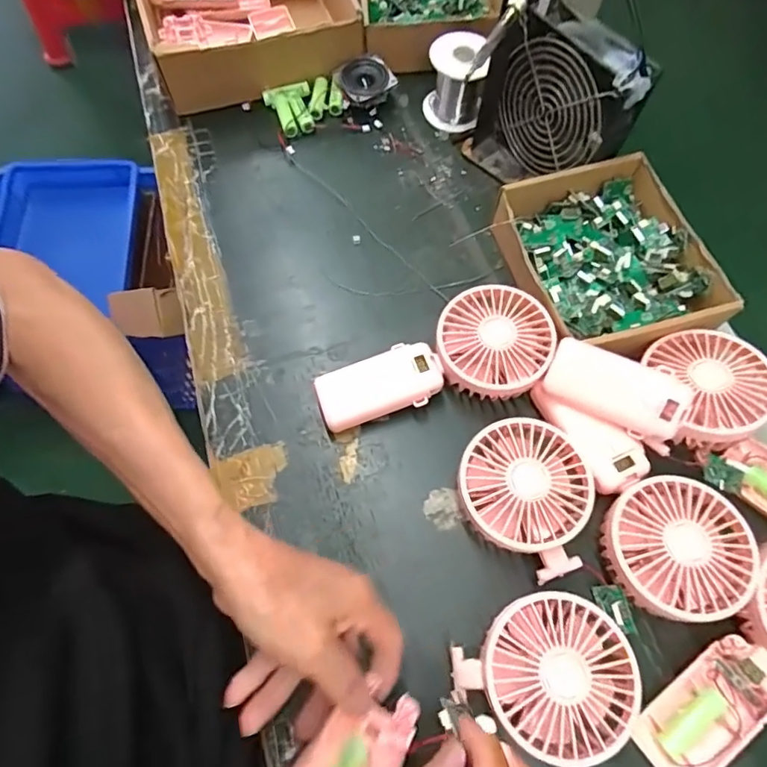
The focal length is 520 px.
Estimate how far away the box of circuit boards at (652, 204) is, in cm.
43.7
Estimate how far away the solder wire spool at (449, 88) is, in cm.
52.0
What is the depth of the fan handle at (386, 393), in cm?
40.6
